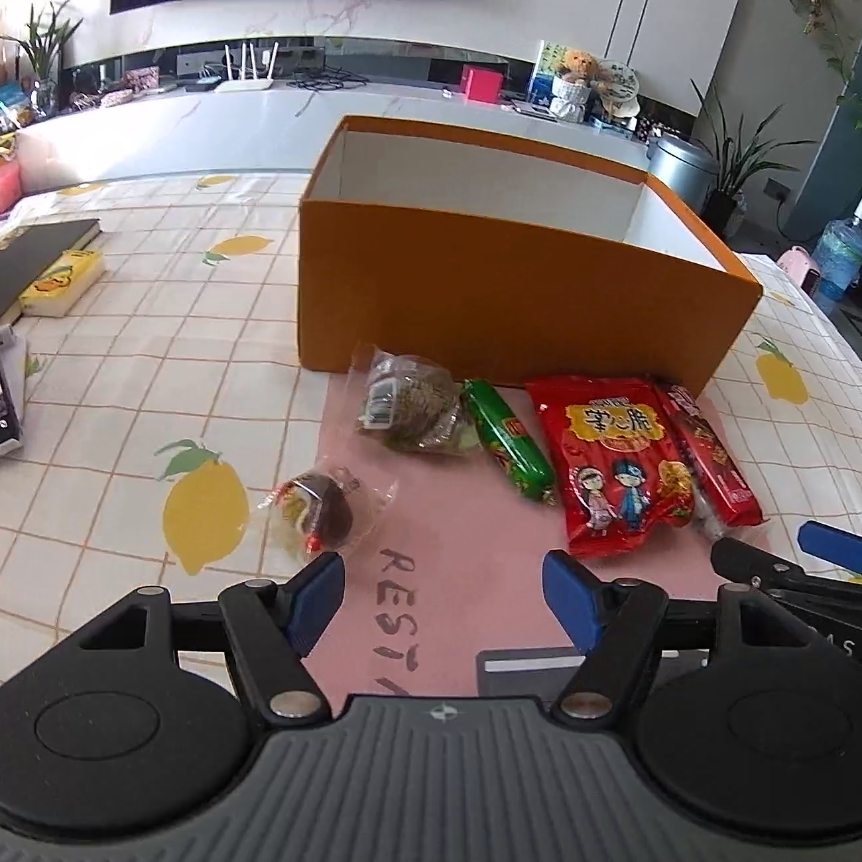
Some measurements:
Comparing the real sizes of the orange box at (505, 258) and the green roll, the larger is the orange box.
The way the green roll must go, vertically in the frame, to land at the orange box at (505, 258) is up.
